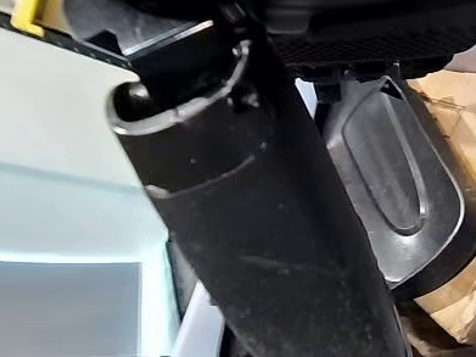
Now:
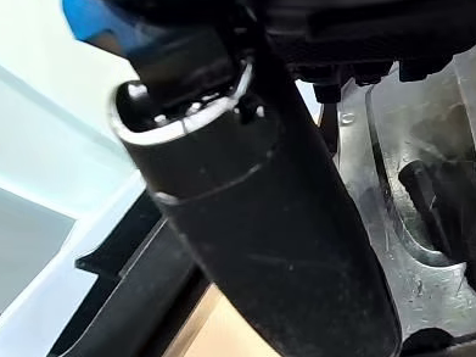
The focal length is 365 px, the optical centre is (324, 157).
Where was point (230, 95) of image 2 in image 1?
moved
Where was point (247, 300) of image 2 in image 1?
on the gripper
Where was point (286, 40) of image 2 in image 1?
on the gripper
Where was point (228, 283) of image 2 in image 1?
on the gripper
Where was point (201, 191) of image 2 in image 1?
on the gripper
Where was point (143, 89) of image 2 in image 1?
on the gripper
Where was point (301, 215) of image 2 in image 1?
on the gripper
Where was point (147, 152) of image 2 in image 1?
on the gripper
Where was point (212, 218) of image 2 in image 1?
on the gripper
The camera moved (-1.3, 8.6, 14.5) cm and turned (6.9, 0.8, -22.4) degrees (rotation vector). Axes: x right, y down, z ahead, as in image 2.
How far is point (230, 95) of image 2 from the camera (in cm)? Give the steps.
In image 1: it moved, so can't triangulate
Estimated depth ~ 5.5 cm
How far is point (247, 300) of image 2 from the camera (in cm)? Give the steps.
In image 1: it moves with the camera, so can't triangulate
Estimated depth ~ 6.7 cm
